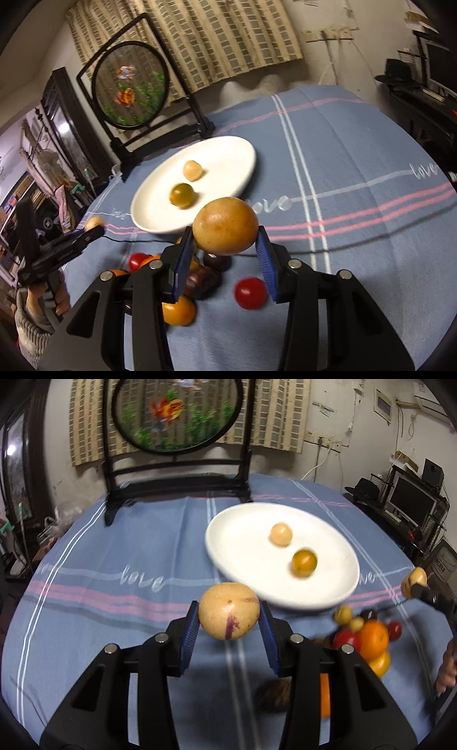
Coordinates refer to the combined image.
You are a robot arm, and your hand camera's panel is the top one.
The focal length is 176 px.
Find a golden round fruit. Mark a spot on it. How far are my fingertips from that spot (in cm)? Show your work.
Where the fingertips would meet: at (227, 234), depth: about 12.9 cm
Golden round fruit: at (225, 225), depth: about 10.2 cm
Ahead = object depth - fingertip depth = 10.2 - 12.9 = -2.7 cm
Right of the fingertips: about -0.2 cm
Down from the fingertips: about -1.3 cm
Total distance = sqrt(ahead^2 + right^2 + down^2) = sqrt((-2.7)^2 + (-0.2)^2 + (-1.3)^2) = 3.0 cm
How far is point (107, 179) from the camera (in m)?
1.447
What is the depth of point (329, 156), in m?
0.228
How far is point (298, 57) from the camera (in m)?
0.671
